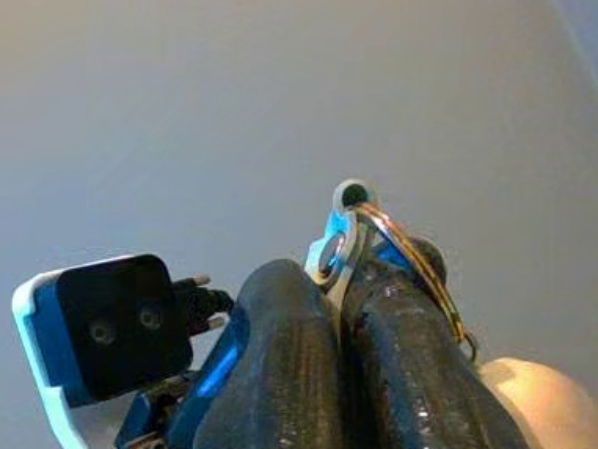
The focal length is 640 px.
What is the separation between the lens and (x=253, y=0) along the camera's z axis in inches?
24.85

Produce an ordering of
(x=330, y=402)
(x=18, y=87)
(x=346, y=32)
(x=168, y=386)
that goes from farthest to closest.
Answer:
(x=346, y=32)
(x=18, y=87)
(x=168, y=386)
(x=330, y=402)

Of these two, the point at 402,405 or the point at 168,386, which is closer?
the point at 402,405

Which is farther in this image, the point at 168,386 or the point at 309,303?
the point at 168,386

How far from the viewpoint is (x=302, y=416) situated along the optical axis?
6.0 cm

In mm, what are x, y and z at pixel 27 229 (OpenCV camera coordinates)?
(-219, 5, 508)

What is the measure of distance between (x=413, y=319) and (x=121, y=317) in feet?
0.480

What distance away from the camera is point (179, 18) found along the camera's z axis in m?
0.601

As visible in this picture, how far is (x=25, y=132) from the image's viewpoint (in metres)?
0.527

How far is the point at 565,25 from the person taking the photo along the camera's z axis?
30.11 inches

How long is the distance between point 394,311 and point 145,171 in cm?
50.5

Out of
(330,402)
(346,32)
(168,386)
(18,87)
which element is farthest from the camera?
(346,32)

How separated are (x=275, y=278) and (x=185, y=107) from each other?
1.697ft

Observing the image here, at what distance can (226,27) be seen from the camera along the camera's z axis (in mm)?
615

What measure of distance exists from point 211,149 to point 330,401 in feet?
1.745

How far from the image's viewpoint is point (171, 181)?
562mm

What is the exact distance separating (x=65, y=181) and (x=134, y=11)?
0.174 metres

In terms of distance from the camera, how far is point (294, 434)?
5.9 centimetres

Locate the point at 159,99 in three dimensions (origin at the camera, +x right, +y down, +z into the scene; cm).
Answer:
(-12.5, -11.1, 57.5)

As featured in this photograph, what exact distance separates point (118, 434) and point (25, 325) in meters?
0.044

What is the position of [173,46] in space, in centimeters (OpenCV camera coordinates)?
(-11.6, -16.3, 59.2)

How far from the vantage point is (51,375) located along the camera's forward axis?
0.187 meters

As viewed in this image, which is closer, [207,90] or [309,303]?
[309,303]
